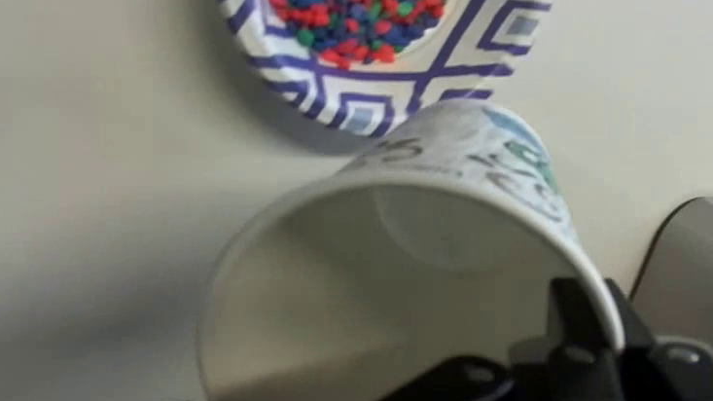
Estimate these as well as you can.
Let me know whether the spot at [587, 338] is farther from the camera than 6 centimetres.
Yes

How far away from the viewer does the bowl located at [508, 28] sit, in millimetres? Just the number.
326

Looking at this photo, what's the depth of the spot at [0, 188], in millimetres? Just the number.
299

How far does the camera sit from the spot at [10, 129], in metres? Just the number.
0.291

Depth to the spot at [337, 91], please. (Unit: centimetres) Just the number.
30.6

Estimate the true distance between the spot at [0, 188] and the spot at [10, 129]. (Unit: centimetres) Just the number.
2.4

